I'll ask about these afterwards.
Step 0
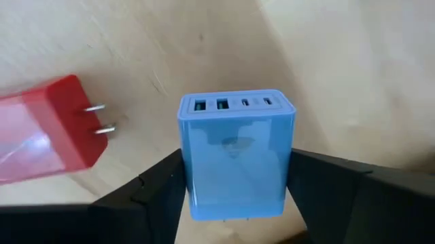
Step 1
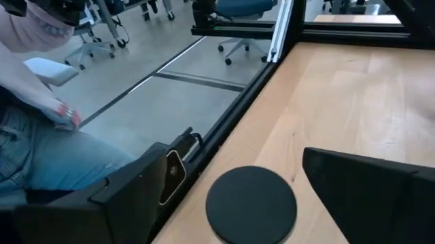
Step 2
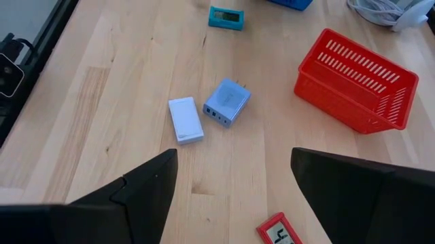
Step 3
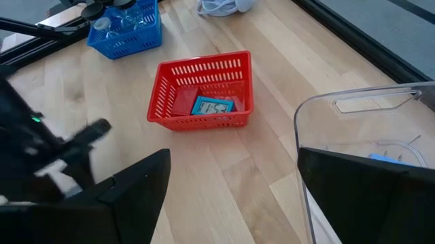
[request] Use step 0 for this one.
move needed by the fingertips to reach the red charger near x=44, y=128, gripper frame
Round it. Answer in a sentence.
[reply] Your fingertips get to the red charger near x=44, y=128 if you move the hand 3 inches to the left, 1 inch up and 0 inches back.
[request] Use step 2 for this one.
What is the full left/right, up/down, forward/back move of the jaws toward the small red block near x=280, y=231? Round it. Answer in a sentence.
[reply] To land the fingertips on the small red block near x=280, y=231, translate the gripper 2 inches to the right, 6 inches down and 4 inches forward.
